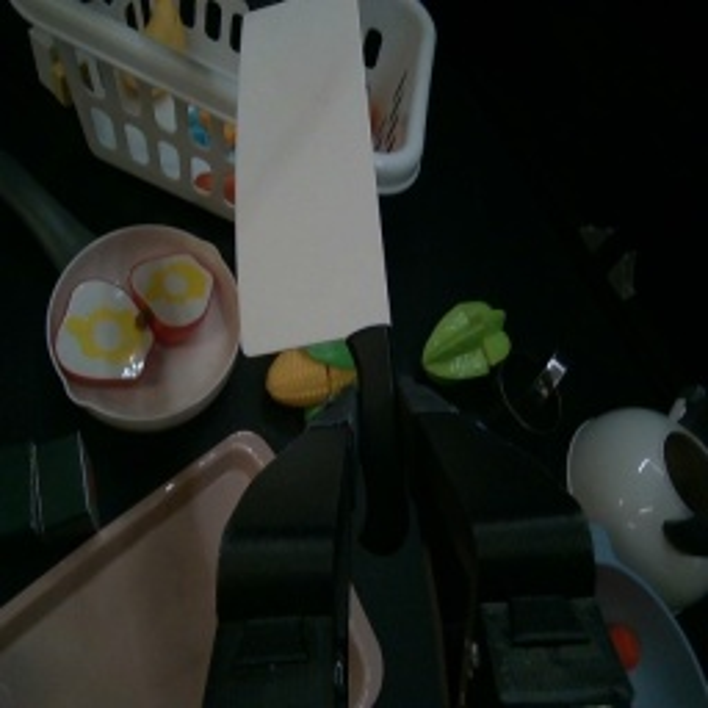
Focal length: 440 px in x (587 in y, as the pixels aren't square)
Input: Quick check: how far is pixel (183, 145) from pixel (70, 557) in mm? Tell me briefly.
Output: Looks like 217 millimeters.
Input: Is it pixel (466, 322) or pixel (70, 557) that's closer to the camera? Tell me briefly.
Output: Pixel (70, 557) is in front.
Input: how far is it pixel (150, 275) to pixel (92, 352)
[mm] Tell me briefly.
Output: I'd say 53 millimeters.
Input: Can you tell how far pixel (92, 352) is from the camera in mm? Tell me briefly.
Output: It's about 262 millimeters away.
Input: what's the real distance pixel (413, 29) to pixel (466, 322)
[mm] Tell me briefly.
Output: My estimate is 197 millimeters.
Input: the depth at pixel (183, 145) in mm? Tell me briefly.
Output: Estimated at 318 millimeters.
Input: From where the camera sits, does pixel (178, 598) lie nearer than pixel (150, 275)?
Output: Yes.
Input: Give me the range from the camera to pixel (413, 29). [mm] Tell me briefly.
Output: About 374 millimeters from the camera.
